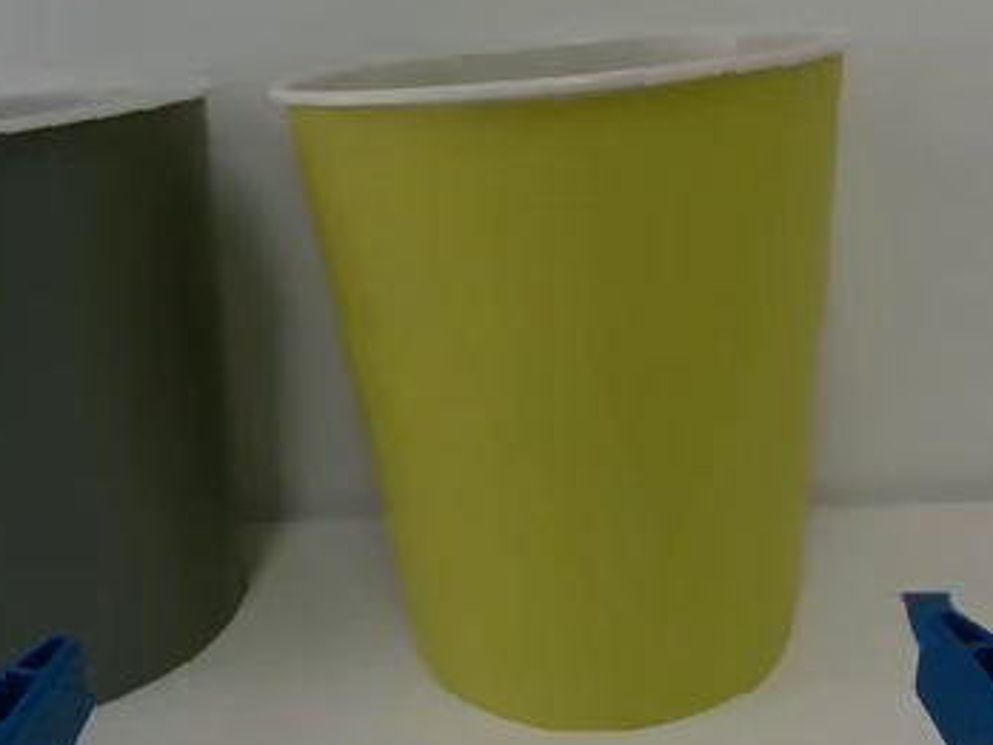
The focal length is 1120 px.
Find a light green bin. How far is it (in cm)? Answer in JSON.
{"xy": [569, 389], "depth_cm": 35.0}
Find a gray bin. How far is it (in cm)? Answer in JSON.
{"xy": [15, 389], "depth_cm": 39.0}
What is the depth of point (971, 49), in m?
0.471
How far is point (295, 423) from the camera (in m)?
0.571
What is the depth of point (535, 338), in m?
0.345
